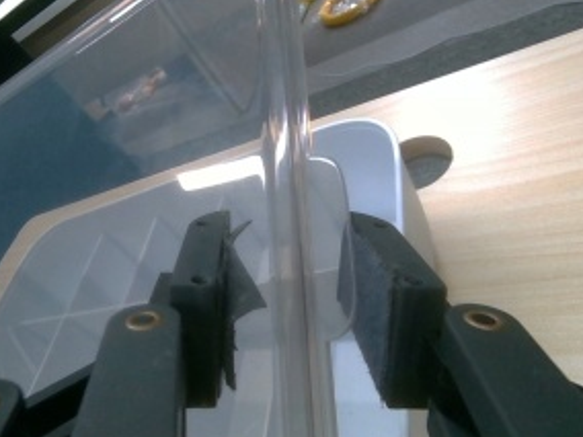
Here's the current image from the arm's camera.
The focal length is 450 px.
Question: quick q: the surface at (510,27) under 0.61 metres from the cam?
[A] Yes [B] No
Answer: [B]

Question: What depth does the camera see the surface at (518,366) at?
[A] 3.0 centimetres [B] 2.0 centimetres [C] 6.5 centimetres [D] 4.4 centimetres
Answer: [C]

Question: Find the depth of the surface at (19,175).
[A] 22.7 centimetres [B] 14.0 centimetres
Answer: [A]

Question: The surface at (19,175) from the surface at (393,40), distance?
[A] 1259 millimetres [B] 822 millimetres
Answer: [A]

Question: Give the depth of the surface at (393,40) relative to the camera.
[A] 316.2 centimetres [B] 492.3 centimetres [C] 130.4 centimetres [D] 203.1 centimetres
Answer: [C]

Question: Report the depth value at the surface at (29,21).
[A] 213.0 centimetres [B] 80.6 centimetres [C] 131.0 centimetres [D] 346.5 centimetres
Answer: [C]

